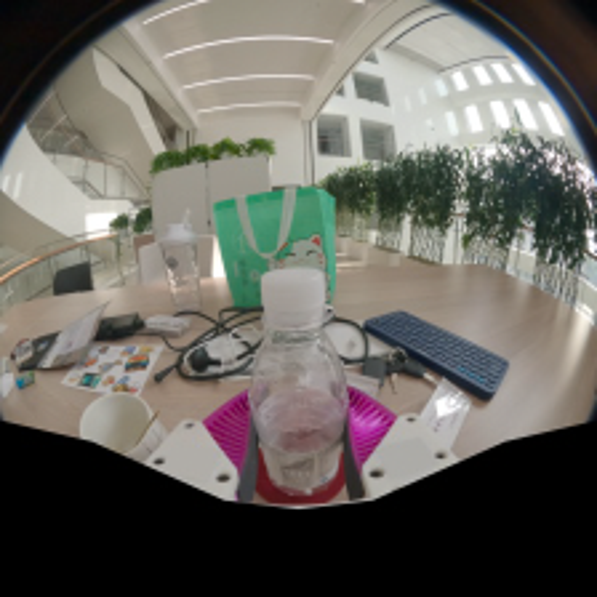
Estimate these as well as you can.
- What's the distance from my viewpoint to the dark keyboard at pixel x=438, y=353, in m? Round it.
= 0.3
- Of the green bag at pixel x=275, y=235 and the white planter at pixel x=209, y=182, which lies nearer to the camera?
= green bag
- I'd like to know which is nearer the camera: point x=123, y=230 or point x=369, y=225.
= point x=123, y=230
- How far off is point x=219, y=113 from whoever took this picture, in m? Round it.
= 6.0
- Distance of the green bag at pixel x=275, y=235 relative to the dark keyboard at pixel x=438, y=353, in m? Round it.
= 0.4
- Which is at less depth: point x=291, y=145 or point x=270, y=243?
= point x=270, y=243
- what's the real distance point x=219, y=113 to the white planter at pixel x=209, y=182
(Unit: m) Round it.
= 6.6
